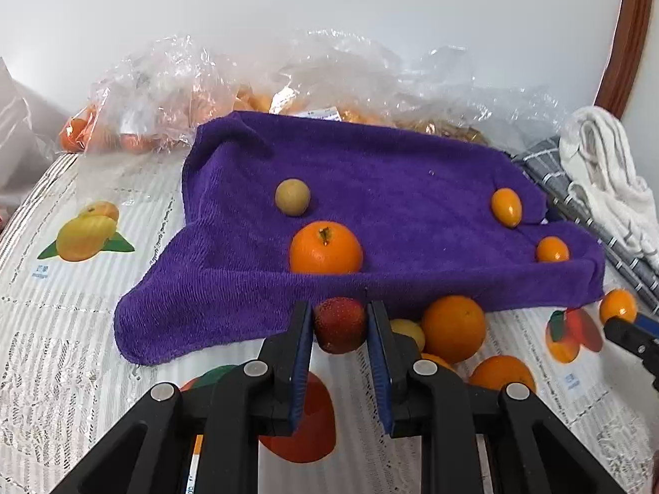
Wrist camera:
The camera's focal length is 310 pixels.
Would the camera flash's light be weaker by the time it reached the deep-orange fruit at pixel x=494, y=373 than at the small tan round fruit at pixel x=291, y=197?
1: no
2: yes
1
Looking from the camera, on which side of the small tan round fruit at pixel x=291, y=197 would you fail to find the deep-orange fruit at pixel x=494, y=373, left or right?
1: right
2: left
2
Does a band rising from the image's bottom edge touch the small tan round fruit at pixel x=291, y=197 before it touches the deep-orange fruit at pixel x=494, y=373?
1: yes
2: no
2
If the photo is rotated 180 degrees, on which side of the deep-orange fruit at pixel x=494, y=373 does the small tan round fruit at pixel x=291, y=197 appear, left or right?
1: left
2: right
2
